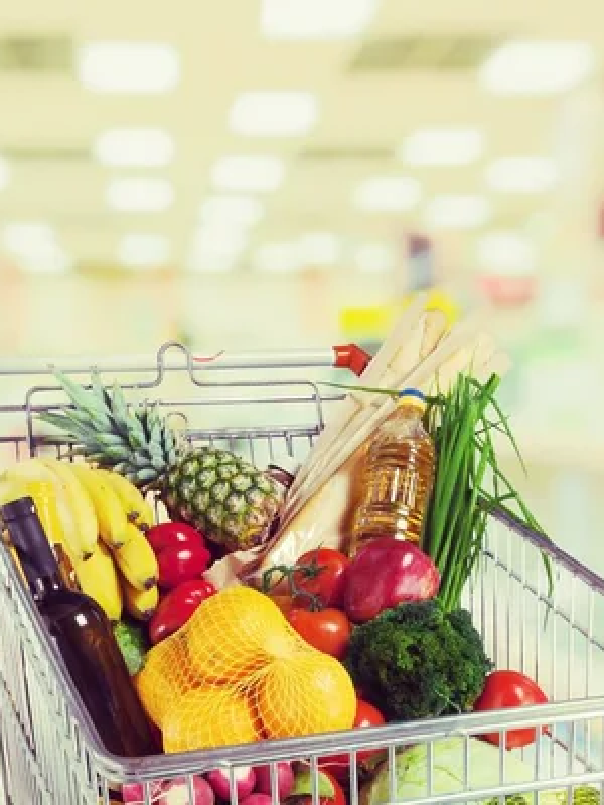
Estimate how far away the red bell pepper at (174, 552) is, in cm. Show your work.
Endpoints: (164, 522), (180, 583)
True size ≈ 7.5 cm
Size in pixels = sqrt((180 - 164)^2 + (583 - 522)^2) = 63 px
Focal length ≈ 1090 px
Depth = focal length * true size / size in pixels = 1090 * 7.5 / 63 = 129.8 cm
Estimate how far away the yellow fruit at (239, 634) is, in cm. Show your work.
Endpoints: (187, 658), (286, 617)
True size ≈ 9.3 cm
Size in pixels = sqrt((286 - 187)^2 + (658 - 617)^2) = 107 px
Depth = focal length * true size / size in pixels = 1090 * 9.3 / 107 = 94.7 cm
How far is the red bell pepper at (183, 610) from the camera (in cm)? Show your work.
Endpoints: (209, 582), (150, 642)
True size ≈ 9.1 cm
Size in pixels = sqrt((209 - 150)^2 + (642 - 582)^2) = 84 px
Depth = focal length * true size / size in pixels = 1090 * 9.1 / 84 = 118.1 cm
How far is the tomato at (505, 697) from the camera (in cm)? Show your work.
Endpoints: (509, 669), (509, 750)
True size ≈ 7.2 cm
Size in pixels = 750 - 669 = 81 px
Depth = focal length * true size / size in pixels = 1090 * 7.2 / 81 = 96.9 cm
